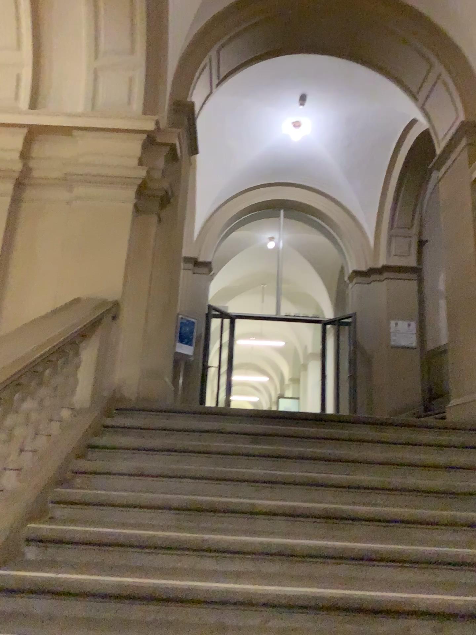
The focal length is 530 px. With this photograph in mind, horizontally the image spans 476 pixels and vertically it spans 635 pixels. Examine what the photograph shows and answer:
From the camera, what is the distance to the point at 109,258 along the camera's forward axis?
180 inches

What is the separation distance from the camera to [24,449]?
2.90 m

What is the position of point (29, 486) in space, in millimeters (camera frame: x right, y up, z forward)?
(-1137, -926, 2869)

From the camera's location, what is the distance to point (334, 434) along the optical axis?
3.96 metres

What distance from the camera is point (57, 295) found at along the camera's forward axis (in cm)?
455

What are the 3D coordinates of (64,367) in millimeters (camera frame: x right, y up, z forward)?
(-1172, -345, 3543)

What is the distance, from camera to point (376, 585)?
2.40 meters

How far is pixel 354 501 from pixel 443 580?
2.37 feet

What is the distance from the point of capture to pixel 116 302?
14.6 feet

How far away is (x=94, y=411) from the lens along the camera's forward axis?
4012mm

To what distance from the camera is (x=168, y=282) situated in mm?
4996

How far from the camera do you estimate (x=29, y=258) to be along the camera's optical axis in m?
4.67

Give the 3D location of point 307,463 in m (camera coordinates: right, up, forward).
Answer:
(0.46, -0.99, 3.52)

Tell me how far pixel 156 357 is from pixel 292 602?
9.41 feet

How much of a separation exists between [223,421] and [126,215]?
6.53ft
